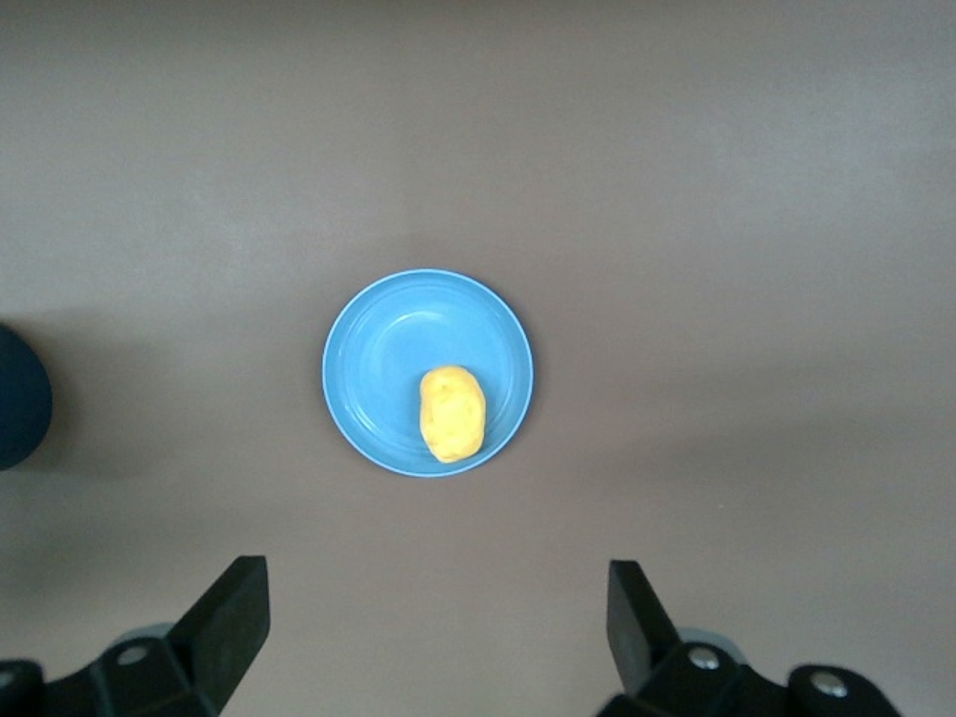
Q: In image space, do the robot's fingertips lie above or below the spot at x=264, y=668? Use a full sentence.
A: The robot's fingertips appear above the spot at x=264, y=668 in the shot.
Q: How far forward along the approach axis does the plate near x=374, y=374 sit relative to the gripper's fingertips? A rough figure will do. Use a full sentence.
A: For the fingertips to be even with the plate, the arm must advance 0.40 metres.
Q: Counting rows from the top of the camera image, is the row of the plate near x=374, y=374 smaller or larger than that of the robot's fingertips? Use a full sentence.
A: The row number is smaller for the plate near x=374, y=374.
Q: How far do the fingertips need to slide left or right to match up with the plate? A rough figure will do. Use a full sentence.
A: The side-to-side move that centers the gripper on the plate is 0.09 metres left.
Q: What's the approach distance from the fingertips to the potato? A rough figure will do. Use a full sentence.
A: The along-axis distance from the fingertips to the potato works out to 0.36 metres.
